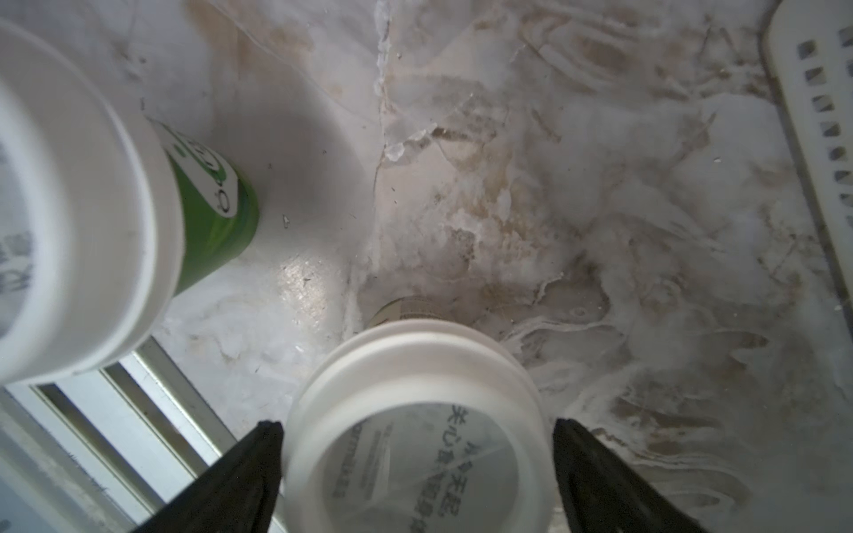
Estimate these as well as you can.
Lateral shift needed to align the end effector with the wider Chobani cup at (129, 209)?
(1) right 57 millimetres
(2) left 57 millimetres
2
